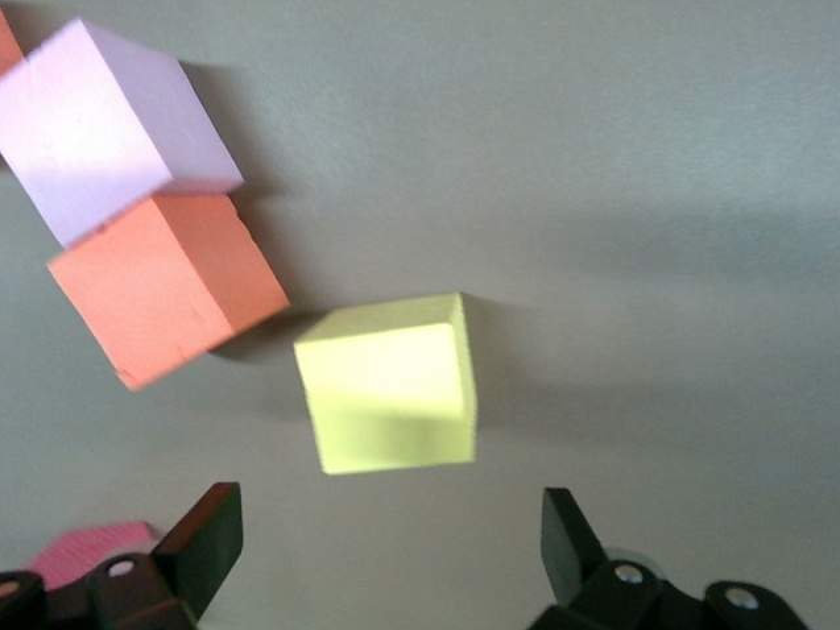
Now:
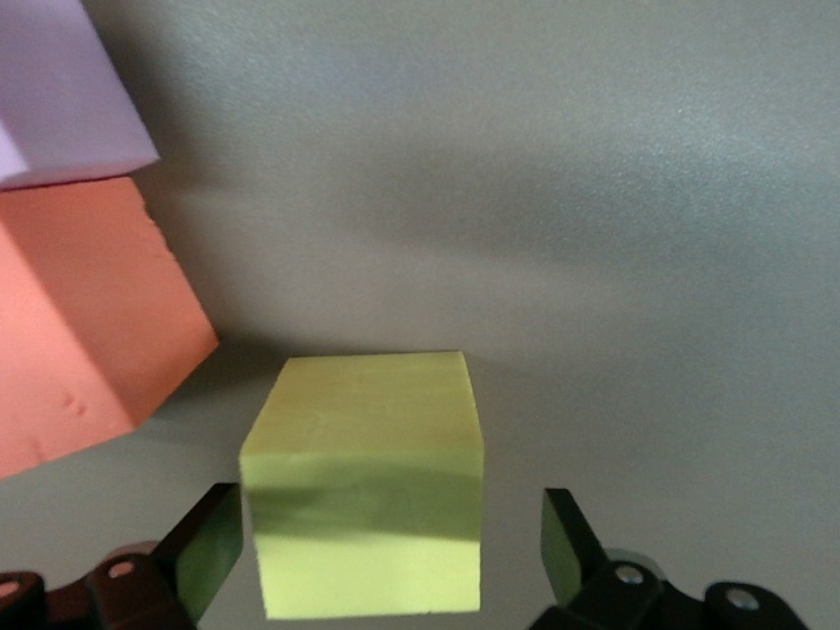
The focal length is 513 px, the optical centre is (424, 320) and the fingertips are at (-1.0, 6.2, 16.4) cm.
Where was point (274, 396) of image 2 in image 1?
[323, 323]
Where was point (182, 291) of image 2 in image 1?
[262, 264]
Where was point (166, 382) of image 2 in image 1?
[253, 314]
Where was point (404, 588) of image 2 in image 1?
[413, 442]
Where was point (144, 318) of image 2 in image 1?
[238, 274]
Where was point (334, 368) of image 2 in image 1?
[365, 308]
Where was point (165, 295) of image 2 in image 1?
[251, 265]
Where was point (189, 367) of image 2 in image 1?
[268, 309]
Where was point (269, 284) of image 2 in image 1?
[319, 257]
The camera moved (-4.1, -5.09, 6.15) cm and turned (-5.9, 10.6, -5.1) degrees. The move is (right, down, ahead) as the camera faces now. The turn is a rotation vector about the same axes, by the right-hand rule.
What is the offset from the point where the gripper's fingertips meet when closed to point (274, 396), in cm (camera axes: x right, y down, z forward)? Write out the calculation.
Match in image 1: (323, 323)
Lens distortion: small
Without the rotation = (323, 323) rotated by (5.9, -10.6, 5.1) degrees = (221, 255)
Parallax in y = 255 - 396 = -141 px
Pixels from centre = 255 - 320 = -65 px
Depth = (focal length * move down - pixels from centre * move ahead) / parallax = (513 * (-5.09) - (-65) * 6.15) / (-141) = (-2611.17 - (-399.75)) / (-141) = -2211.42 / (-141) = 15.7 cm
Right of the camera = (x - centre x) * depth / focal length = (274 - 424) * 15.7 / 513 = -4.6 cm
Down from the camera = (y - centre y) * depth / focal length = (396 - 320) * 15.7 / 513 = 2.3 cm
Offset = (right, down, depth) - fingertips = (-4.6, 2.3, 15.7) - (-1.0, 6.2, 16.4) = (-3.6, -3.9, -0.7) cm
Between the fingers? no
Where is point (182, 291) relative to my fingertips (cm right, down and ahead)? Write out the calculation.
Match in image 1: (262, 264)
Lens distortion: small
Without the rotation = (262, 264) rotated by (5.9, -10.6, 5.1) degrees = (154, 183)
Parallax in y = 183 - 291 = -108 px
Pixels from centre = 183 - 320 = -137 px
Depth = (focal length * move down - pixels from centre * move ahead) / parallax = (513 * (-5.09) - (-137) * 6.15) / (-108) = (-2611.17 - (-842.55)) / (-108) = -1768.62 / (-108) = 16.4 cm
Right of the camera = (x - centre x) * depth / focal length = (182 - 424) * 16.4 / 513 = -7.7 cm
Down from the camera = (y - centre y) * depth / focal length = (291 - 320) * 16.4 / 513 = -0.9 cm
Offset = (right, down, depth) - fingertips = (-7.7, -0.9, 16.4) - (-1.0, 6.2, 16.4) = (-6.7, -7.1, 0.0) cm
Between the fingers? no
